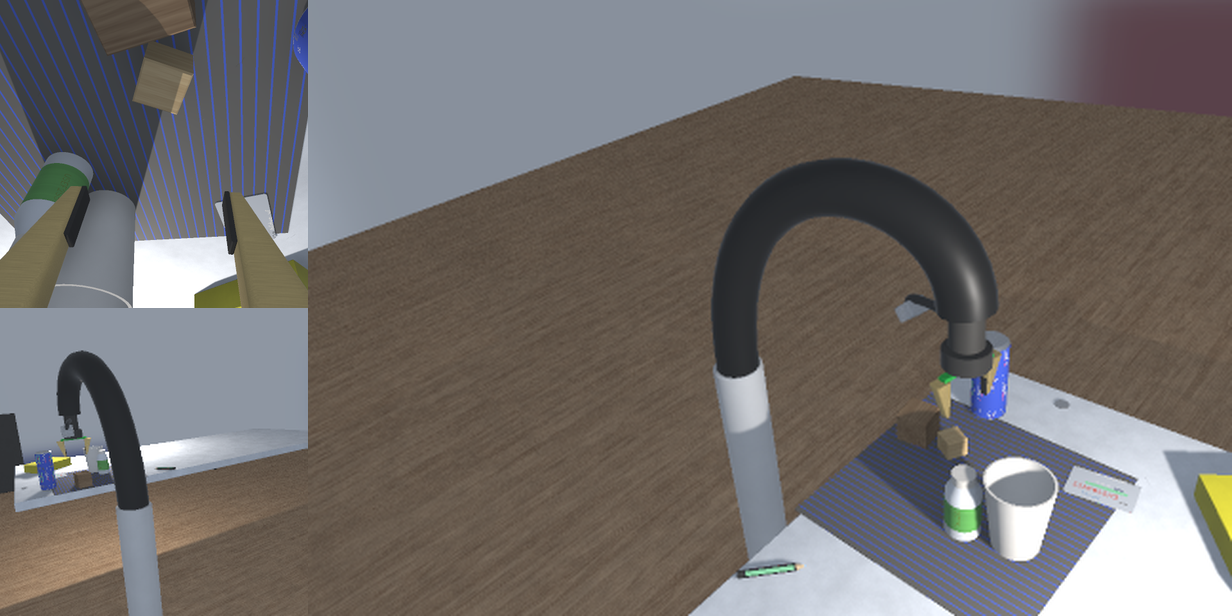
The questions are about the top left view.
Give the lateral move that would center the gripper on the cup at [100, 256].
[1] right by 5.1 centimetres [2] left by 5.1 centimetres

[2] left by 5.1 centimetres

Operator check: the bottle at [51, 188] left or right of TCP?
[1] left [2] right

[1] left

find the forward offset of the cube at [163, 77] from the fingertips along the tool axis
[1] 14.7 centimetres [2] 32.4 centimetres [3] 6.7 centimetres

[3] 6.7 centimetres

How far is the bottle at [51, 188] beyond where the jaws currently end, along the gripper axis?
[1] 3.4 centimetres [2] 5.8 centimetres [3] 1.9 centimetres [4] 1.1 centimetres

[2] 5.8 centimetres

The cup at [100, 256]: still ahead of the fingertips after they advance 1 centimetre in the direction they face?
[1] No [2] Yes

[2] Yes

